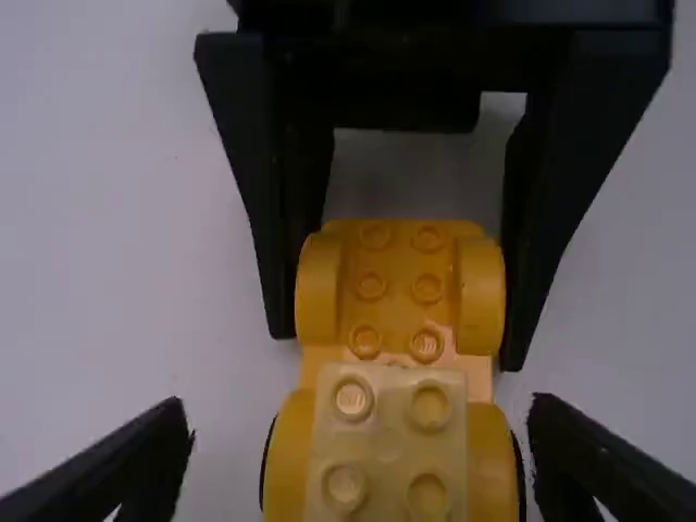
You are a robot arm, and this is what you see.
| measured depth of the point at (x=375, y=343) | 11.4 cm. |
| measured distance the point at (x=154, y=278) to the point at (x=375, y=343) | 9.1 cm. |
| camera range to the point at (x=154, y=278) | 15.5 cm. |
| viewer distance to the point at (x=226, y=53) | 9.6 cm. |
| distance camera to the point at (x=183, y=179) | 17.4 cm. |
| further back: the point at (x=349, y=168) or the point at (x=175, y=464) | The point at (x=349, y=168). |
| range the point at (x=183, y=179) to the point at (x=175, y=464) | 12.0 cm. |
